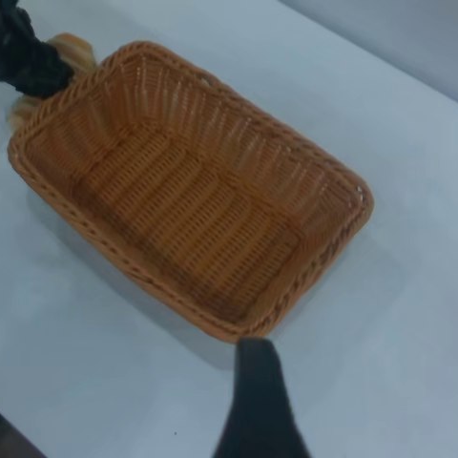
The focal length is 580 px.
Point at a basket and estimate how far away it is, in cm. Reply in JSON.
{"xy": [218, 209], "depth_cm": 59.4}
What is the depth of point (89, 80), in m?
0.567
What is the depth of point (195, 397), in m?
0.525
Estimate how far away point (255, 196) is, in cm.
59.5
